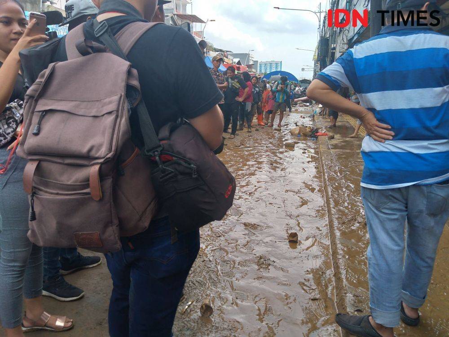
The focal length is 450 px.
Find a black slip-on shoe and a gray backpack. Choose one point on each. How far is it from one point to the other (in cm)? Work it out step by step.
Black slip-on shoe: pixel (61, 290), depth ≈ 183.6 cm
Gray backpack: pixel (87, 148), depth ≈ 94.5 cm
Difference across the image ≈ 65.2 cm
Depth difference = 183.6 − 94.5 = 89.1 cm
Straight-line distance = √(difference across the image² + depth difference²) = √(65.2² + 89.1²) = 110.4 cm
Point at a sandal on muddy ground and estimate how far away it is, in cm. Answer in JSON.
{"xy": [45, 324], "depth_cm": 162.0}
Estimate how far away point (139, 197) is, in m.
1.040
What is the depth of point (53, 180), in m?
0.978
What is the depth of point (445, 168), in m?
1.329
